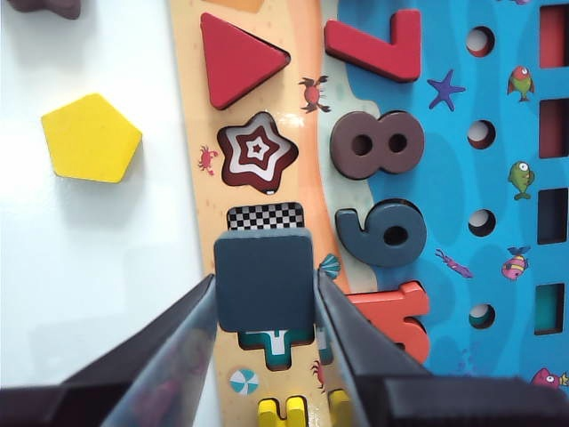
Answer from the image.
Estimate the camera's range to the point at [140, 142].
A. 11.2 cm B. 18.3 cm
B
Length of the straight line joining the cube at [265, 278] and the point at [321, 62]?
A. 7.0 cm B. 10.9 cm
B
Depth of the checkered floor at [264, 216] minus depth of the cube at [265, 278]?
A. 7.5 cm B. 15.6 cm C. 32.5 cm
A
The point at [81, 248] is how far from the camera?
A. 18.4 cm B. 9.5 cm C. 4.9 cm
A
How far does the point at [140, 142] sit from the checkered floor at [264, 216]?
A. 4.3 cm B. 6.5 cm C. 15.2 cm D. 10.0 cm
B
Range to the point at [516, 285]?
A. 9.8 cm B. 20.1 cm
B
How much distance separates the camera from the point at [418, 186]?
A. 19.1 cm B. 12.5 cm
A
